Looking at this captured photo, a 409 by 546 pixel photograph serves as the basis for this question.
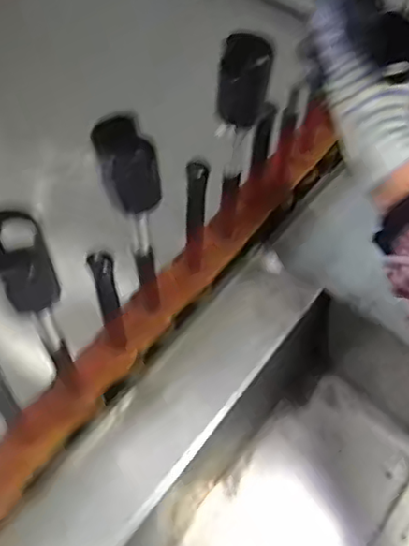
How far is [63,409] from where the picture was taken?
1.852 feet

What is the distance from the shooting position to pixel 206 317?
0.661 meters

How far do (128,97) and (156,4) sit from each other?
0.463 ft

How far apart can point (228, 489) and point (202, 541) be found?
61mm

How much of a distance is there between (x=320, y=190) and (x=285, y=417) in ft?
0.899

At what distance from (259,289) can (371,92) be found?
0.271 meters

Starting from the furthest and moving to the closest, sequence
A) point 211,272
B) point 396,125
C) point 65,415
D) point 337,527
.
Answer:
point 337,527, point 211,272, point 65,415, point 396,125

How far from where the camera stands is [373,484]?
72.6cm

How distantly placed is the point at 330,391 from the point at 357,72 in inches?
17.45

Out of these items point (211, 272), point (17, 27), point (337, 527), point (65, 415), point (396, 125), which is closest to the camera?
point (396, 125)

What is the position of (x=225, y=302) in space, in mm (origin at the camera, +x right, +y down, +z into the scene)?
(22, 30, 660)

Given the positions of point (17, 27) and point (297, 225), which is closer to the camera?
point (297, 225)

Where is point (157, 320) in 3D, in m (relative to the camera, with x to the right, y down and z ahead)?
(-0.044, 0.046, 0.618)

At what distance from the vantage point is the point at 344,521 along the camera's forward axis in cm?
70.9

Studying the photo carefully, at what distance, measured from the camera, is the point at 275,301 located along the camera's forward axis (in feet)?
2.121

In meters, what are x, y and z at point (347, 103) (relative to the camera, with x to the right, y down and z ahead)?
(0.104, -0.123, 0.451)

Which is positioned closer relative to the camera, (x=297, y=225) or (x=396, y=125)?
(x=396, y=125)

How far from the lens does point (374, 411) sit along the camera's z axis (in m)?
0.753

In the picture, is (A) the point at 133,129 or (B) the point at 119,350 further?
(B) the point at 119,350

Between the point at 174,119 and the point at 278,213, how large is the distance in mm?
367

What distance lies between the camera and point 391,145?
438mm

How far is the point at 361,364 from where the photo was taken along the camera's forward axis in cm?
74.9

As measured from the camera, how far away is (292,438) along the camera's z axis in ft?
2.459
